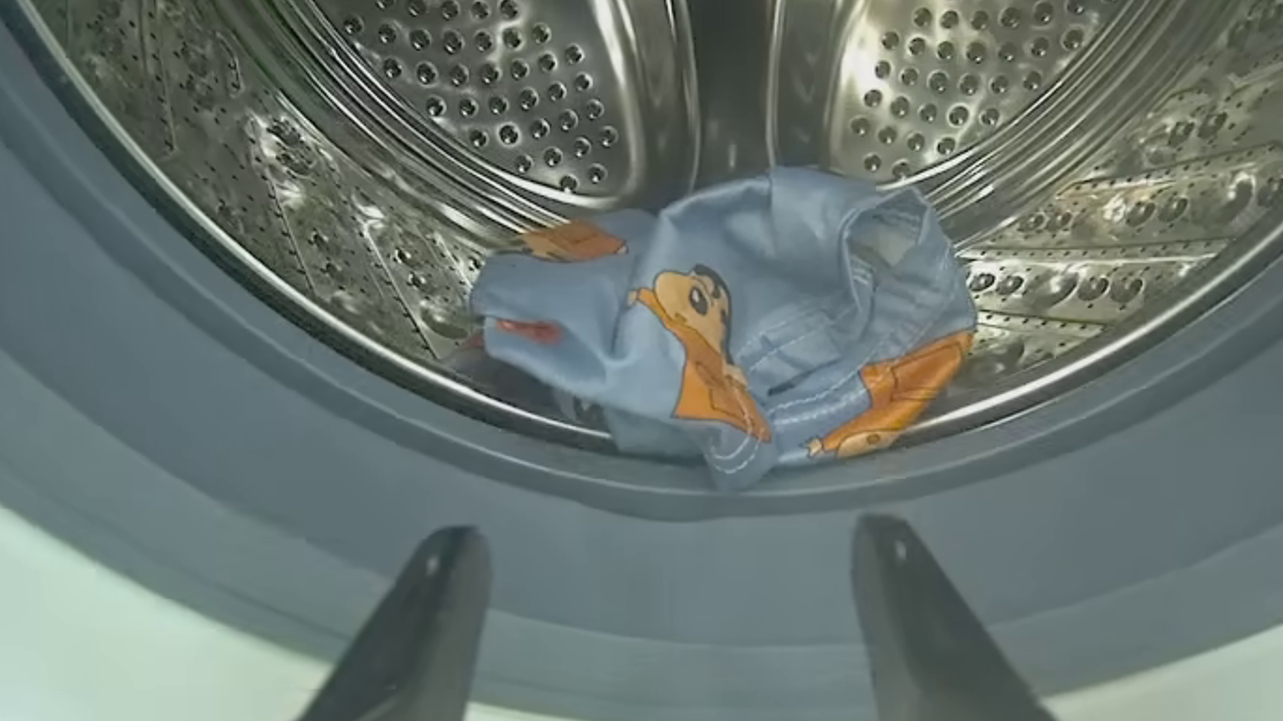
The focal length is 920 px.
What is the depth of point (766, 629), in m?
0.185
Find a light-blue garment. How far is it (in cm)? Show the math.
Location: (792, 269)
Endpoints: (545, 384), (962, 274)
Span in the image = √((962 - 545)² + (384 - 274)²) = 431 px
Physical span ≈ 10.8 cm
Distance from the camera = focal length × physical span / span in the image = 920 × 10.8 / 431 = 23.1 cm
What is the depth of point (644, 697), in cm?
18.6
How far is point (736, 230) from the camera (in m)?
0.230
